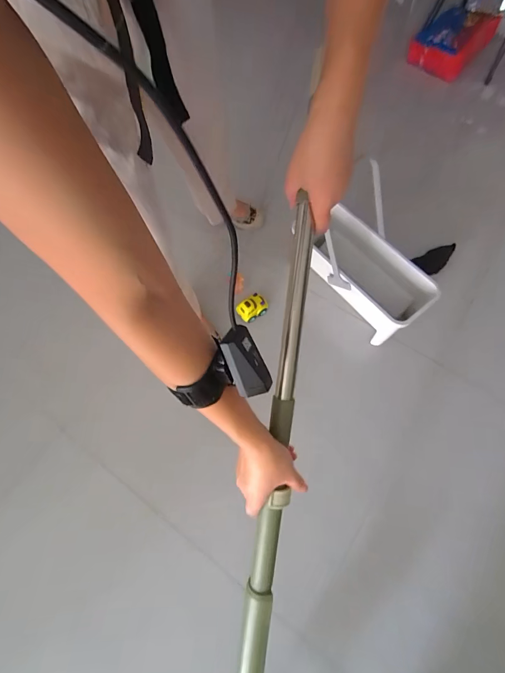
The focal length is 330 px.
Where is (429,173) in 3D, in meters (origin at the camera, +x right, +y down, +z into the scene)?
(0.848, -0.779, 1.565)

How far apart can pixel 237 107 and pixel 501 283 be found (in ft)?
4.72

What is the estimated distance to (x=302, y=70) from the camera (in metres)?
0.97

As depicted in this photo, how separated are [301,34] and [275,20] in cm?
8.4

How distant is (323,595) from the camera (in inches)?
32.77

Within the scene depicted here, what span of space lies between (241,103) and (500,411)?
1.39 m

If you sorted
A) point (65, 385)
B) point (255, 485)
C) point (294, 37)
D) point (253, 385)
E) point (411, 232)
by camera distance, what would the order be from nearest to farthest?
point (253, 385), point (255, 485), point (294, 37), point (65, 385), point (411, 232)

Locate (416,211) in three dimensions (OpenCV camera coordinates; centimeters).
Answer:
(76.9, -58.7, 152.9)

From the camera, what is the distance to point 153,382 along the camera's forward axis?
62.90 inches

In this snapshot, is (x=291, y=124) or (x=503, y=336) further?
(x=503, y=336)

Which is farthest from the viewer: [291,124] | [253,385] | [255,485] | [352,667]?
[291,124]

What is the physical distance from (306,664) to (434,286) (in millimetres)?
978

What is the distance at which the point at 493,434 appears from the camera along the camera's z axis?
119.3 cm

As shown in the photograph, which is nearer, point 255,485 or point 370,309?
point 255,485

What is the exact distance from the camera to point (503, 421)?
119.7 centimetres

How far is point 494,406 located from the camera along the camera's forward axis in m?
1.25

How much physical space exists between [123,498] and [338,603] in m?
0.84

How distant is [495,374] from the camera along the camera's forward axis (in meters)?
1.31

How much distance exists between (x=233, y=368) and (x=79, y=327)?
1313 mm

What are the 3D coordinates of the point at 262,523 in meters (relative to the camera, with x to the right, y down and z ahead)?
(0.013, 0.259, 0.453)

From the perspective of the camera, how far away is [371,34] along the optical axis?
30.8 centimetres

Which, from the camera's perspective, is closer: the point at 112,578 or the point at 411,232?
the point at 112,578
